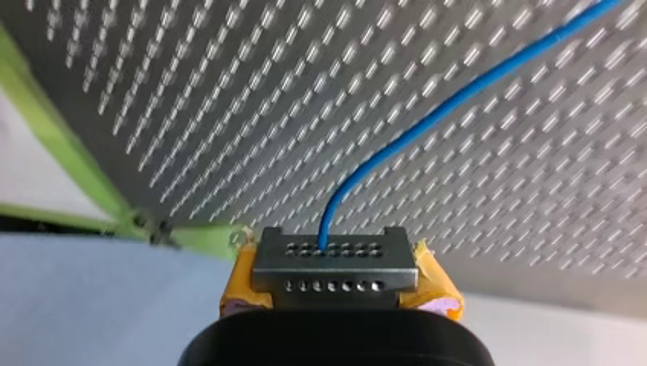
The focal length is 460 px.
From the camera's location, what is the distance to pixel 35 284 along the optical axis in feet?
1.894

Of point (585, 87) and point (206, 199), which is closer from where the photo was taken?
point (585, 87)

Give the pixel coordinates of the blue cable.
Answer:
(460,95)

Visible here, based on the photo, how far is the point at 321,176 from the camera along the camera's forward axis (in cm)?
32.2

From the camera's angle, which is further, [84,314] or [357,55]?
[84,314]

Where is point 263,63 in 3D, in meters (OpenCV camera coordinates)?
(-0.035, -0.075, 0.259)

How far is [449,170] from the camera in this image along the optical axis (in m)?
0.284

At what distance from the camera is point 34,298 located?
598 mm

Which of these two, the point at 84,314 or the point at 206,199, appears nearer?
the point at 206,199

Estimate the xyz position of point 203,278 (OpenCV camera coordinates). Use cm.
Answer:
(-13.7, 9.3, 51.7)

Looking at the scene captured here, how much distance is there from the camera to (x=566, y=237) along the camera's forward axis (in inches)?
11.86

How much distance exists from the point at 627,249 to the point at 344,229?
193 mm

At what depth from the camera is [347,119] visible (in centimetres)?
27.4

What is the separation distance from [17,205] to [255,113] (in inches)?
14.77

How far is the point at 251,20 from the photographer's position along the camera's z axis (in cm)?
23.9

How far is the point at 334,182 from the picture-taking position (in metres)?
0.323

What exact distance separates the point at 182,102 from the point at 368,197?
14.1 cm

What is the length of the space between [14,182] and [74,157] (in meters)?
0.128
